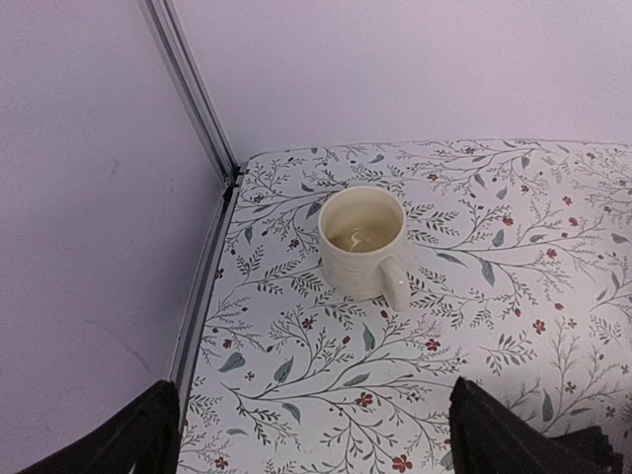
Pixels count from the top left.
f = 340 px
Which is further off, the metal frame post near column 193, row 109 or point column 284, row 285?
The metal frame post near column 193, row 109
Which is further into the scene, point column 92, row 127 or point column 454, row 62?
Point column 454, row 62
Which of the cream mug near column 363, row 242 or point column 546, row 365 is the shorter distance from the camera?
Point column 546, row 365
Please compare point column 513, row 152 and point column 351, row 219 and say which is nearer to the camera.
Point column 351, row 219
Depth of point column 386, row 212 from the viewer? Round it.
36 centimeters
